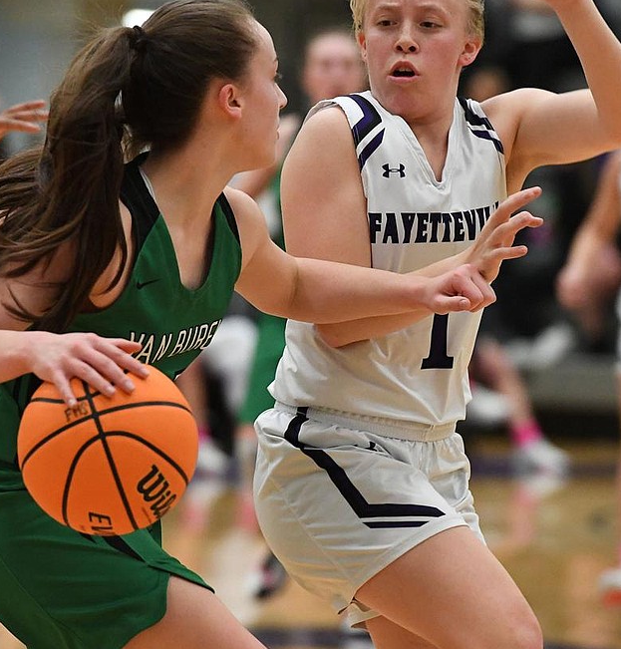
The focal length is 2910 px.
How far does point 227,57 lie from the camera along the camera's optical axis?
5.58 m

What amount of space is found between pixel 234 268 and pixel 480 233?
0.49 meters

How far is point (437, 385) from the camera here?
621cm

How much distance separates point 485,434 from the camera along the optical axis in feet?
73.5

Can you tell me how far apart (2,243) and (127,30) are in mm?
580

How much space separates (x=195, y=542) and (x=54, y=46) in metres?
13.6

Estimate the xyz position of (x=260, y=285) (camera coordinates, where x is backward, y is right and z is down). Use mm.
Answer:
(-5972, -102, -80)

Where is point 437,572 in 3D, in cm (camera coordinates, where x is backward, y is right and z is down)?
(-560, 24, 48)

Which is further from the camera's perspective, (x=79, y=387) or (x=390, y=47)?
(x=390, y=47)

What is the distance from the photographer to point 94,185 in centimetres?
516

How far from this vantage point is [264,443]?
6.27m

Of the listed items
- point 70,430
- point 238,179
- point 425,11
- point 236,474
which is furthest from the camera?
point 236,474

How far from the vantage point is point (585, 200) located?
2282 cm

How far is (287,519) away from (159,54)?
3.71ft

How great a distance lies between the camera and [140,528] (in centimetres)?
498

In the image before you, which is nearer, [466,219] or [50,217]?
[50,217]

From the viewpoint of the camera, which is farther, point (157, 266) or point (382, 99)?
point (382, 99)

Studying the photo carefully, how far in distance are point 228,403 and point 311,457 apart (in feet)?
45.7

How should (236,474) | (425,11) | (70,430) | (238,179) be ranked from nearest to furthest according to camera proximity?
(70,430) → (425,11) → (238,179) → (236,474)

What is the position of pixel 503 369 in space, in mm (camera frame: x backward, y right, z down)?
(-20498, 1359, 315)

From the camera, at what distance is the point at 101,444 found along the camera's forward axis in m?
4.74

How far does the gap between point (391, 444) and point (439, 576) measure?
0.54m

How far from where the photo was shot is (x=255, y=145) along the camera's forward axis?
571 centimetres
